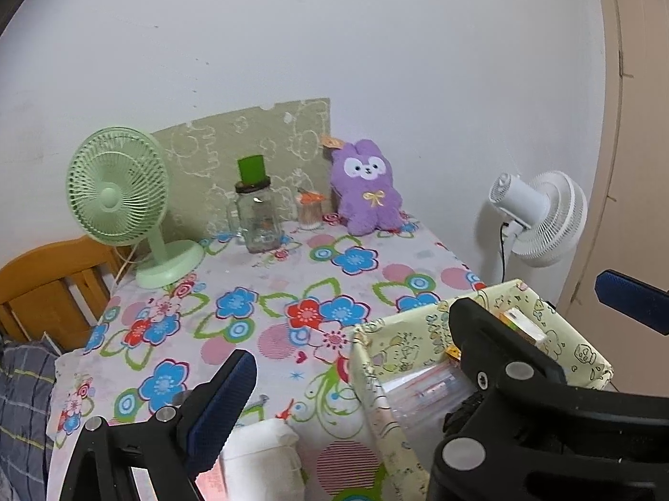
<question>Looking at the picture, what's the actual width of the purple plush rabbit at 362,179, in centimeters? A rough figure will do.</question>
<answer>Approx. 12 centimeters</answer>
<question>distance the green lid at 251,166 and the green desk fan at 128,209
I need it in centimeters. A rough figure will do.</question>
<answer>Approx. 24 centimeters</answer>
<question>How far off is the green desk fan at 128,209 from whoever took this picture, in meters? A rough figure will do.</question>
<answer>Approx. 0.35 meters</answer>
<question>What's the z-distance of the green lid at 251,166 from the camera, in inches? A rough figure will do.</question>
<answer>Approx. 19 inches</answer>
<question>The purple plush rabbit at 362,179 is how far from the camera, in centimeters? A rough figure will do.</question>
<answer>Approx. 59 centimeters</answer>
